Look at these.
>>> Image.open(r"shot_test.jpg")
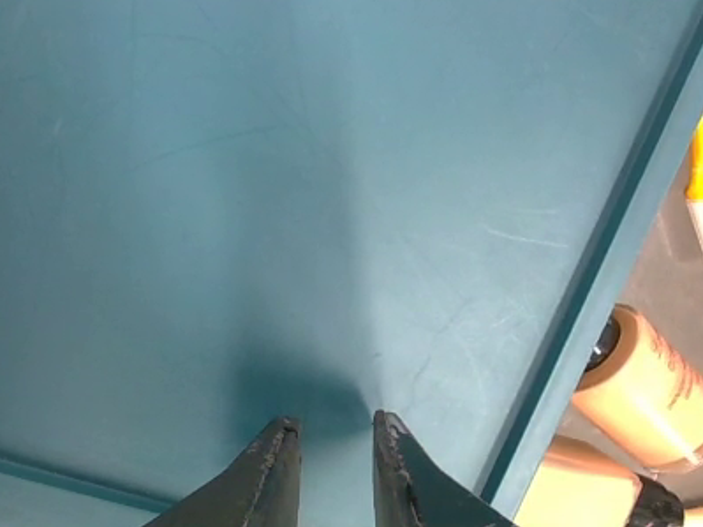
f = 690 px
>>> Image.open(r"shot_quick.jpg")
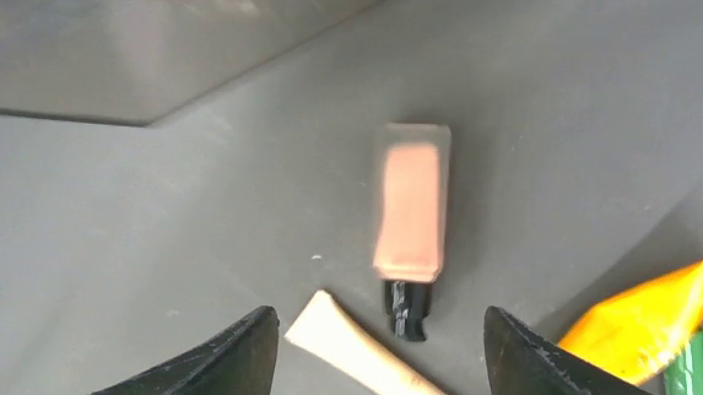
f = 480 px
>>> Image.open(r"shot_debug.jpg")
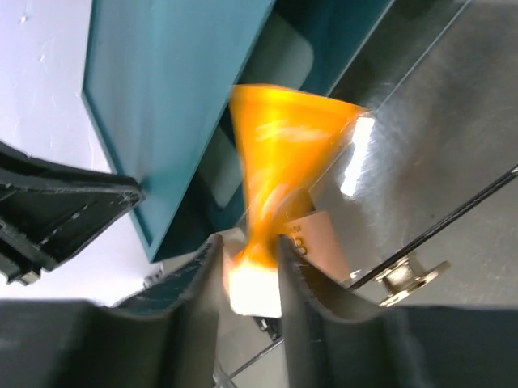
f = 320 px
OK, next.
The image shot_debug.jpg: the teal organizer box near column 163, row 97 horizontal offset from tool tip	6 centimetres to the left
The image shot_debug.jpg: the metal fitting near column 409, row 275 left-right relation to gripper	Right
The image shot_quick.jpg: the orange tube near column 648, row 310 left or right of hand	Right
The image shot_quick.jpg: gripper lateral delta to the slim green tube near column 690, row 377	14 centimetres to the right
